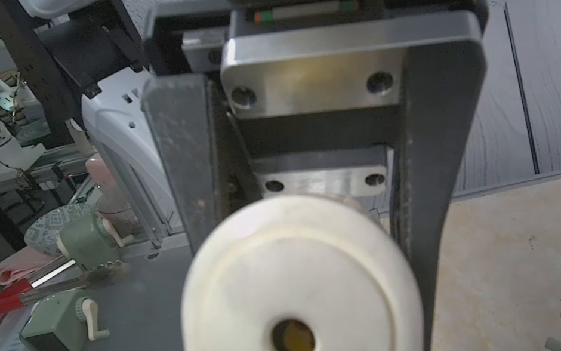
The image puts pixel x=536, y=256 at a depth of 45.1 cm.
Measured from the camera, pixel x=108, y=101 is 36.5 cm away.
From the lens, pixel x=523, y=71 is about 59.0 cm away.
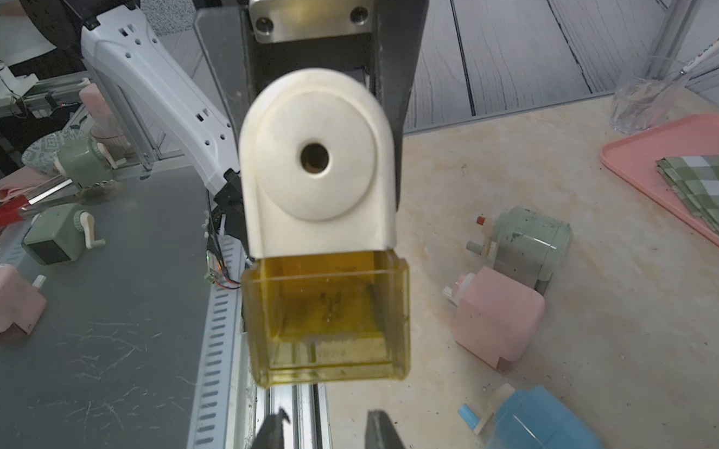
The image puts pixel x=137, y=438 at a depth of 36.2 cm.
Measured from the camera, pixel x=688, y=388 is 36.6 cm away.
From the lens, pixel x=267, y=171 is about 10.4 cm away.
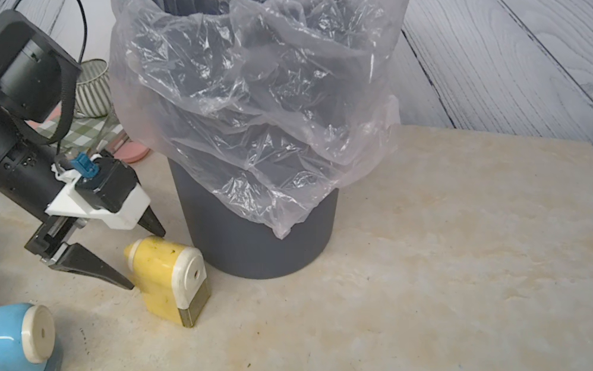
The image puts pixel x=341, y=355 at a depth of 39.2 cm.
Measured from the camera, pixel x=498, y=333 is 41.7 cm away.
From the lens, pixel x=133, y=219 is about 29.0 cm away.
